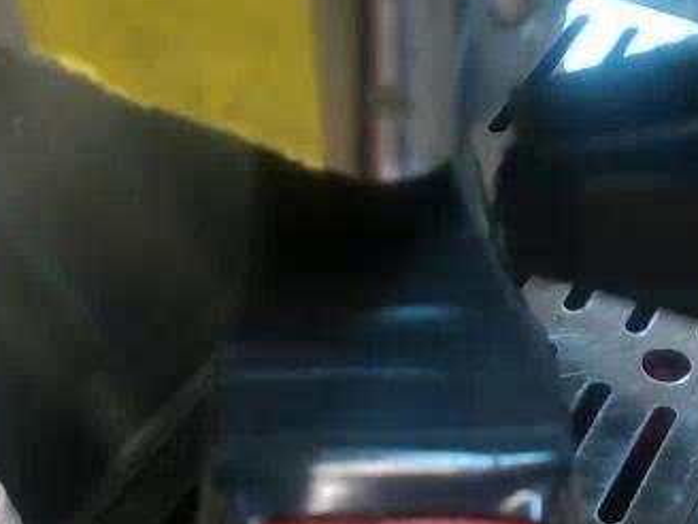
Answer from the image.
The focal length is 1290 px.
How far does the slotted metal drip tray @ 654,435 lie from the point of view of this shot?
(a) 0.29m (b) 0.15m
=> a
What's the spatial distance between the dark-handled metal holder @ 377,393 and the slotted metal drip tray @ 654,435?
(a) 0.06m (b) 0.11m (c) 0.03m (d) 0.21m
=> d
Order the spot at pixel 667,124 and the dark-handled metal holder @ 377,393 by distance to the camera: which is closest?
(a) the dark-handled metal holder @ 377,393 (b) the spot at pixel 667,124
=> a
